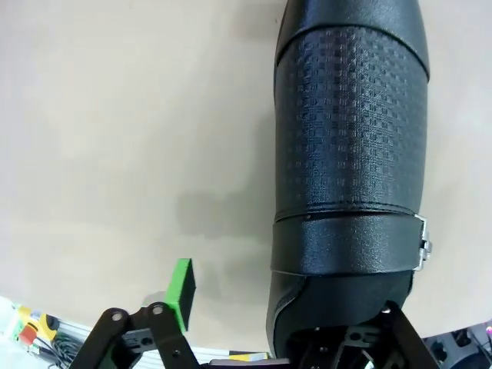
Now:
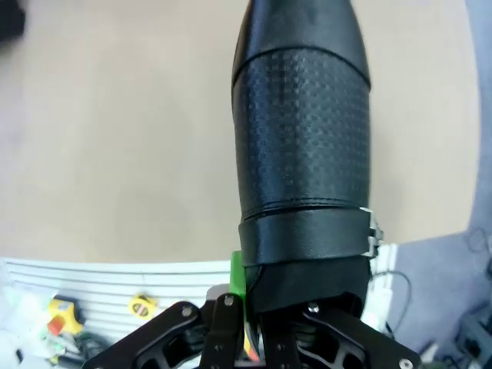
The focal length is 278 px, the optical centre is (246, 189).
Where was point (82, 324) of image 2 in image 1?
[56, 329]
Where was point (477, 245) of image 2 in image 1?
hidden
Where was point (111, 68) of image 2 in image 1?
[67, 72]
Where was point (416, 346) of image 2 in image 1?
hidden
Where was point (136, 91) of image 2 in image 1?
[113, 127]
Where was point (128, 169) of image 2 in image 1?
[104, 245]
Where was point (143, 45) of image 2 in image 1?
[130, 32]
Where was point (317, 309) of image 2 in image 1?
on the gripper
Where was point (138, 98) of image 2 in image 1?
[117, 140]
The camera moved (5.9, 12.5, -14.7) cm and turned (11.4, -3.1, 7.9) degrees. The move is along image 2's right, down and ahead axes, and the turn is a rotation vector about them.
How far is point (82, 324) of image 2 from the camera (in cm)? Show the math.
Same point in image 1: (56, 329)
Lens distortion: too large to triangulate
Depth by eye ≈ 57.4 cm
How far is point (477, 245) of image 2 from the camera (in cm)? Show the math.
Same point in image 1: hidden, so can't triangulate
Depth by eye ≈ 131.5 cm
